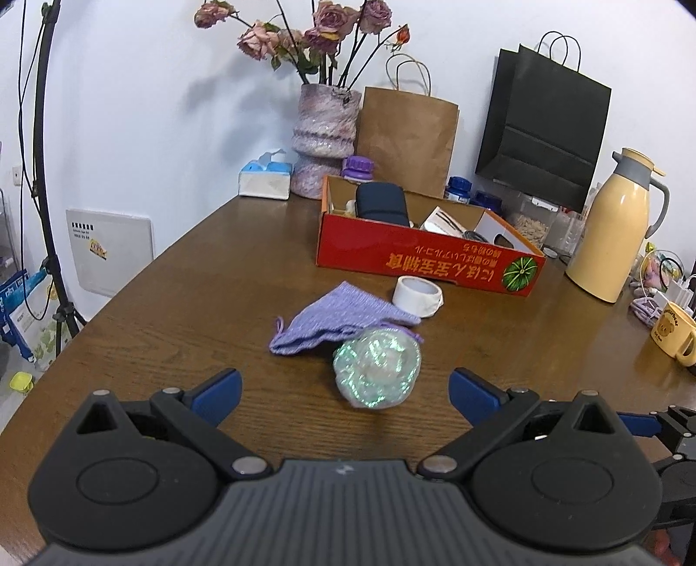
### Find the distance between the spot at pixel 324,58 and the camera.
487 mm

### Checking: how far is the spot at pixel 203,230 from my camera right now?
440 mm

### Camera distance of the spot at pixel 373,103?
600 mm

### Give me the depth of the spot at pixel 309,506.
47 mm

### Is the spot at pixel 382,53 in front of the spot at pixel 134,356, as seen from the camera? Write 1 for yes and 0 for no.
0

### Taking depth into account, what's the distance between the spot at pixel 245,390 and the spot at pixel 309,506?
190 mm

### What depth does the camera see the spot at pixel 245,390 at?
221 mm

